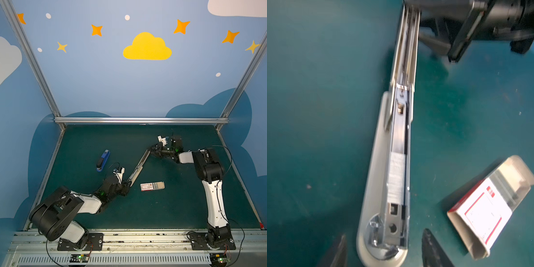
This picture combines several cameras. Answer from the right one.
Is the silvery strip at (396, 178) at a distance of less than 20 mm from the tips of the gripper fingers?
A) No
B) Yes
A
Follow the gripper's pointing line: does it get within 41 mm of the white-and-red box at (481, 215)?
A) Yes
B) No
B
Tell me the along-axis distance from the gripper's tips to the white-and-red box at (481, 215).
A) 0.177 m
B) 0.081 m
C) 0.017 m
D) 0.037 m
D
